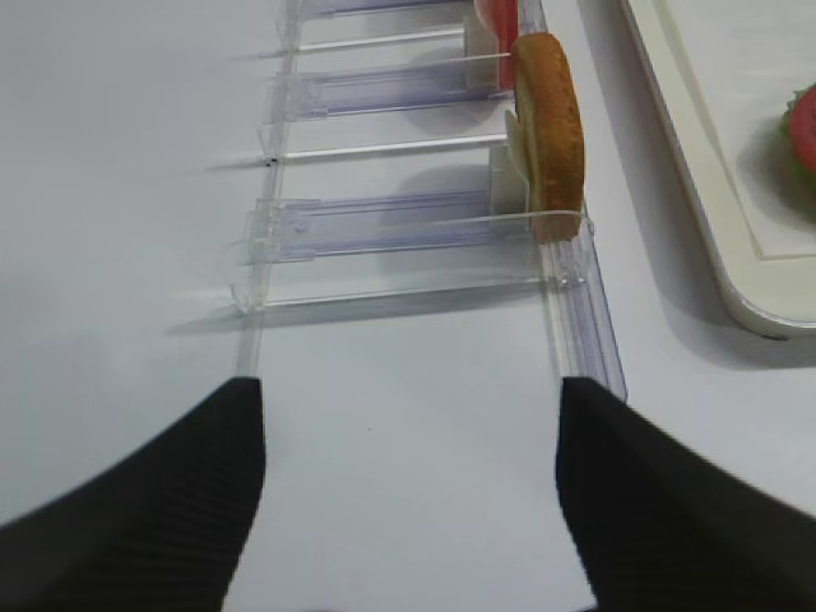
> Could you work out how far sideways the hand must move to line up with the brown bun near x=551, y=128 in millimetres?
Approximately 59 mm to the right.
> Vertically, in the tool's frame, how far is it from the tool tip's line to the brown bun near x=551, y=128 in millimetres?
Moving 33 mm up aligns it.
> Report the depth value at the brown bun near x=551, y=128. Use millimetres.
Its depth is about 260 mm.
